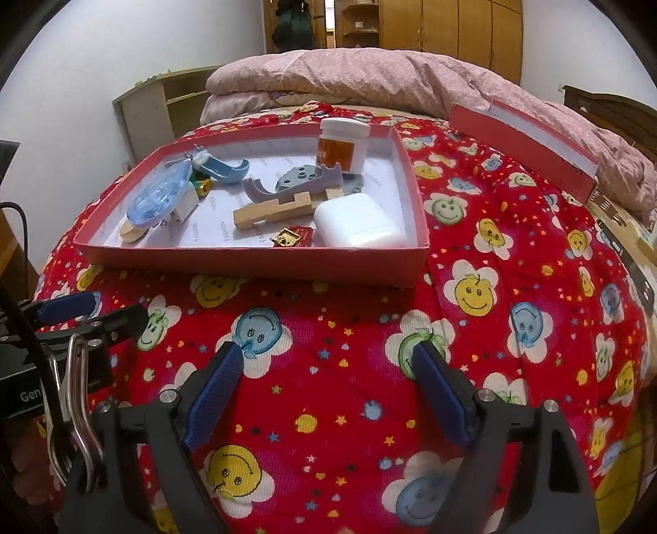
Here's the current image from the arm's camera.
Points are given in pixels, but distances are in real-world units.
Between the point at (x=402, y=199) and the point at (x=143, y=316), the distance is 19.5cm.
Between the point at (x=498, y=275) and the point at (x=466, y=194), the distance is 8.7cm.
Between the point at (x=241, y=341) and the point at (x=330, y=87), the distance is 70.7cm.
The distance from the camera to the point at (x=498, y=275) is 13.8cm.
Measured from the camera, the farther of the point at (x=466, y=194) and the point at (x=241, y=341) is the point at (x=466, y=194).
